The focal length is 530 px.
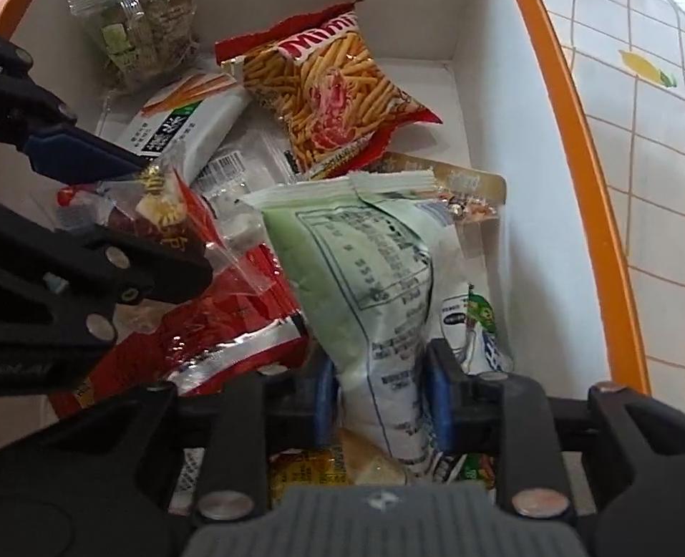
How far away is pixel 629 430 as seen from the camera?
70 millimetres

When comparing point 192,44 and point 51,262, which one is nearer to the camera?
point 51,262

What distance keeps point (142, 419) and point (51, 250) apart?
2.12 inches

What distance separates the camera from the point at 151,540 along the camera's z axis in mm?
52

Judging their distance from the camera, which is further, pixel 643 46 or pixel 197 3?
pixel 643 46

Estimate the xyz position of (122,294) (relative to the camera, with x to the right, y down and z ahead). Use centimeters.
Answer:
(-5.8, 0.5, 13.4)

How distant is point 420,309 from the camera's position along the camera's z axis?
12.1 centimetres

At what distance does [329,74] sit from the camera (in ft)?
0.763

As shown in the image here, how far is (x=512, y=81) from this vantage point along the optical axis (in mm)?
206

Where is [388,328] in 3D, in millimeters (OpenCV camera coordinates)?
(10, 11, 120)

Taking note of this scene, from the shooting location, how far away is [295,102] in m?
0.250

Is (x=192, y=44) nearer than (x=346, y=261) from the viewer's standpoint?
No

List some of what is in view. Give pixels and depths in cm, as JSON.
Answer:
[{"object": "pale green snack bag", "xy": [386, 271], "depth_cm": 12.0}]

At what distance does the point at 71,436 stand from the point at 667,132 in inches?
14.21

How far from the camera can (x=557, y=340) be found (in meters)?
0.169

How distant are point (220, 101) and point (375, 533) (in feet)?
0.810

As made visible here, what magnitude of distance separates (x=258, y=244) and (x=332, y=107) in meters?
0.070

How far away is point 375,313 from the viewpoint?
12.0 centimetres
